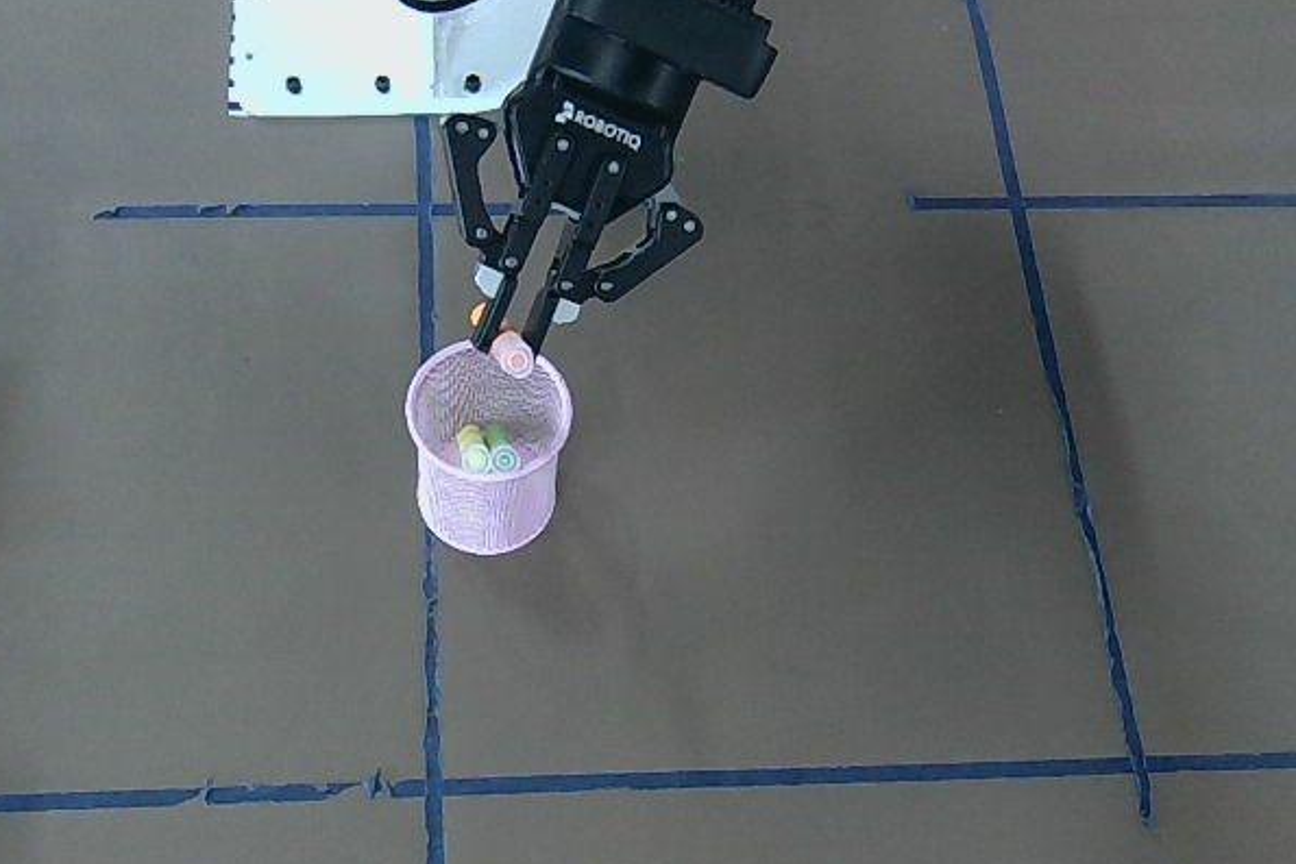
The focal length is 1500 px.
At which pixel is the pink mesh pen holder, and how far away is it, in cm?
(488, 462), 80.5 cm
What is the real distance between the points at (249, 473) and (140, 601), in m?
0.104
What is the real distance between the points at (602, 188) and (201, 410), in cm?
34.3
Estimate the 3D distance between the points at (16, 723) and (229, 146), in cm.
42.1
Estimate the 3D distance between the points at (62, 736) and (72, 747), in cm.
1.0
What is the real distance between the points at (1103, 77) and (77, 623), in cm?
79.9
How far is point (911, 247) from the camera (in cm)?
100.6
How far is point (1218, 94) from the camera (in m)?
1.067
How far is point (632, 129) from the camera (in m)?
0.686
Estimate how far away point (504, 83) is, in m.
1.023
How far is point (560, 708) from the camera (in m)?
0.855
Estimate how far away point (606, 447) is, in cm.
92.8
